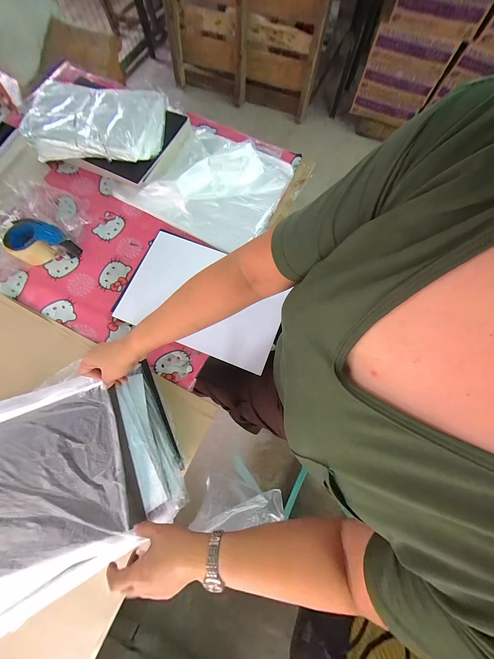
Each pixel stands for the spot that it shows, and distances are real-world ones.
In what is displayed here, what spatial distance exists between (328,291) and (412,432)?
0.134 m

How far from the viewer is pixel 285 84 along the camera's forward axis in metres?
1.436

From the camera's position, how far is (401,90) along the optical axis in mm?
1334

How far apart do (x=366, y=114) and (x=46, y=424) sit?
2.199 m

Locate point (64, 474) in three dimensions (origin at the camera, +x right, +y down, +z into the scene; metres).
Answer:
(-0.323, 0.255, 0.407)

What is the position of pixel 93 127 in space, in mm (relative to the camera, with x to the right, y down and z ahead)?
(-392, -517, 589)

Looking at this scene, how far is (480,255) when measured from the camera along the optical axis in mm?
147

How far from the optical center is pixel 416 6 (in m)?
1.140

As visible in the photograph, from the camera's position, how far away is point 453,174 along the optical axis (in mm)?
149

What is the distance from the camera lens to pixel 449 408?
6.30 inches

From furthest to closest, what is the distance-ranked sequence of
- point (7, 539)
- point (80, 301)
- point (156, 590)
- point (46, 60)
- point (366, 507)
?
point (46, 60) → point (80, 301) → point (7, 539) → point (156, 590) → point (366, 507)

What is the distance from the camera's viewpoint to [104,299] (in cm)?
57.0

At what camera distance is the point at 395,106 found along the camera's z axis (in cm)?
140.9

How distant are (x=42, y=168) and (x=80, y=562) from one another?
0.903m

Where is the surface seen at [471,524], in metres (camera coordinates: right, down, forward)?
(0.135, 0.117, 0.139)

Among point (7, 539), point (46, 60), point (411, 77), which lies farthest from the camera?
point (411, 77)

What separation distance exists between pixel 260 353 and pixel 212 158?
528 mm

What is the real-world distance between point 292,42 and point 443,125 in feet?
6.407

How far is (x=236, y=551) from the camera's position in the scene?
1.049 feet

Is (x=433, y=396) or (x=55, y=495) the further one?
(x=55, y=495)

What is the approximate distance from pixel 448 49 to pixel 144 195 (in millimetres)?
1756

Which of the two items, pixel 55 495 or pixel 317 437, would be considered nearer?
pixel 317 437

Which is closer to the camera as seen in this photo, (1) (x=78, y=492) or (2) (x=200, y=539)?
(2) (x=200, y=539)
